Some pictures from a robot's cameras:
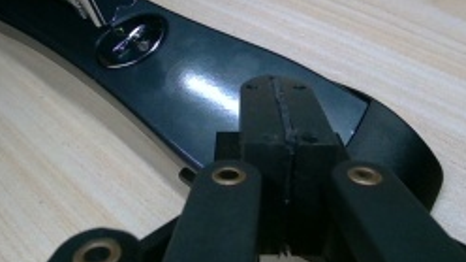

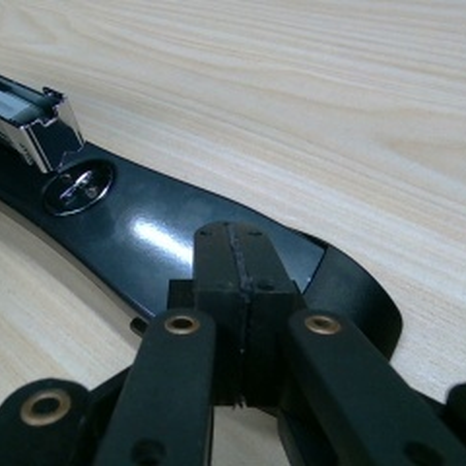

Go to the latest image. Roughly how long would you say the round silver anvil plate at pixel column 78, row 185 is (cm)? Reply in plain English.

It measures roughly 2.6 centimeters.

